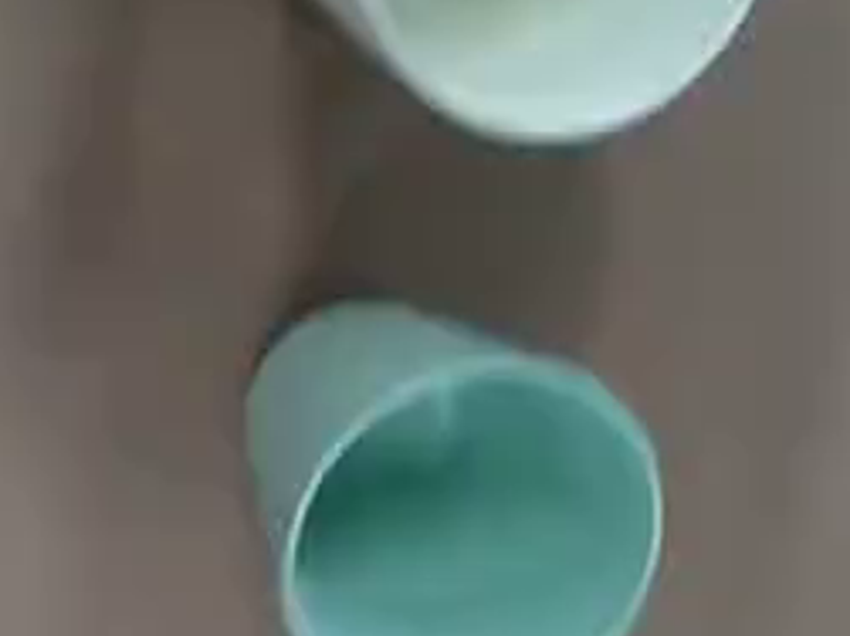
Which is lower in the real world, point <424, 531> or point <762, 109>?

Point <762, 109>

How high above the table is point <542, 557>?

6.3 cm

